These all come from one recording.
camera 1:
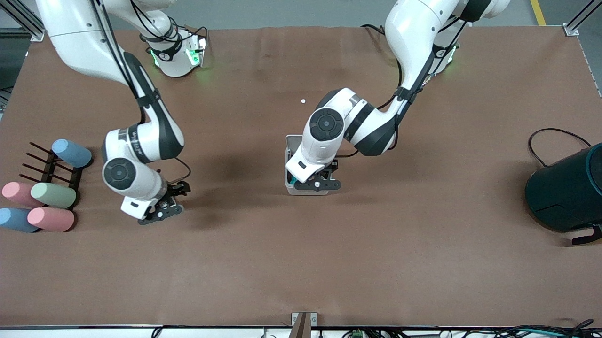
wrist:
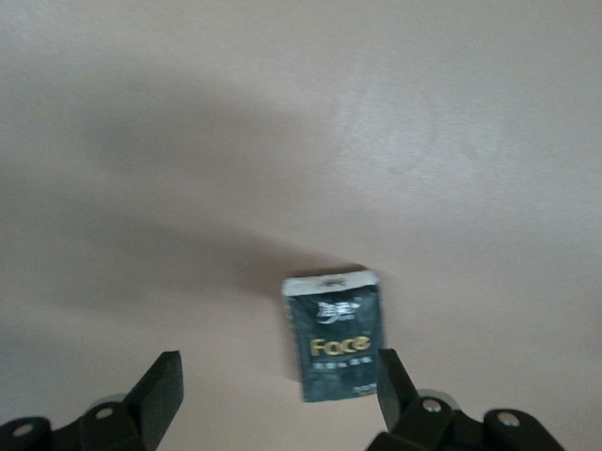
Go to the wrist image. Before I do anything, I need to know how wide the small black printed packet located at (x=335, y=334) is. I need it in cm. 4.9
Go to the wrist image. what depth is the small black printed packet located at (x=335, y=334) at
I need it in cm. 19.6
